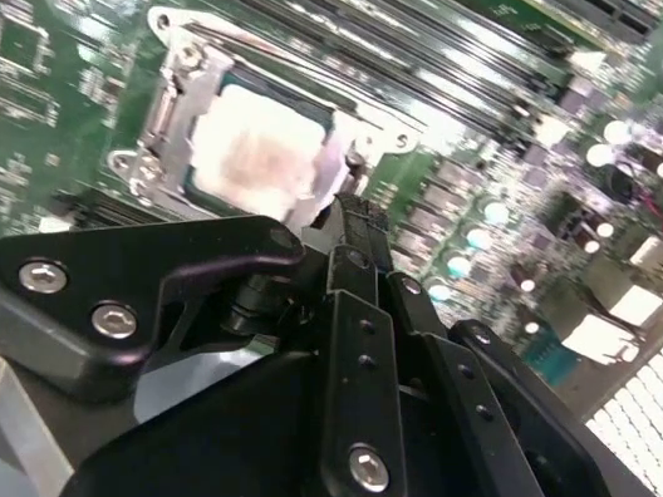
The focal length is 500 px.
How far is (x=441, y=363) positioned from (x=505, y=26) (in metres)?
0.13

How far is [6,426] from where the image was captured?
6.8cm

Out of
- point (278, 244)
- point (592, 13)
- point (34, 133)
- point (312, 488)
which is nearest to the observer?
point (312, 488)

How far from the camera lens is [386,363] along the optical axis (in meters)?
0.08

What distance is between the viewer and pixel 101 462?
0.06m

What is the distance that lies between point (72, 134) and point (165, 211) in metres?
0.04

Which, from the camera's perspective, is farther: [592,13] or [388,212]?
[388,212]

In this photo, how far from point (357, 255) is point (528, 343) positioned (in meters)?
0.14

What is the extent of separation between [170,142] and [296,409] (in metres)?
0.14

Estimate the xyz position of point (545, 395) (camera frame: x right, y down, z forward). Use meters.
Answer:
(0.045, 0.031, 0.106)

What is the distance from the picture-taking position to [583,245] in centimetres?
19.6

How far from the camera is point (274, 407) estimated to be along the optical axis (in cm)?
7.3

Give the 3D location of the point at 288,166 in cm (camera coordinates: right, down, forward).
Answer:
(-1.6, -3.0, 18.5)

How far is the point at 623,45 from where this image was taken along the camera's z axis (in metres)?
0.17

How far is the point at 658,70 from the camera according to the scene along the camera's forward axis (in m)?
0.18

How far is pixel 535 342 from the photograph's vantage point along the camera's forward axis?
0.23 meters

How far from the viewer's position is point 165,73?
0.17 metres

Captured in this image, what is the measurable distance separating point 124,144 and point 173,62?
0.04m

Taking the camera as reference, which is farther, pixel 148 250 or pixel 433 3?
pixel 433 3

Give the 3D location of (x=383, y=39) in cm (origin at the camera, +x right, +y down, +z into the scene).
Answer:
(1.8, -7.1, 17.0)

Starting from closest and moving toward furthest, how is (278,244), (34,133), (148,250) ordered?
(148,250), (278,244), (34,133)

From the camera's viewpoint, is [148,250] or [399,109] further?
[399,109]

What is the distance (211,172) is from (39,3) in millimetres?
81
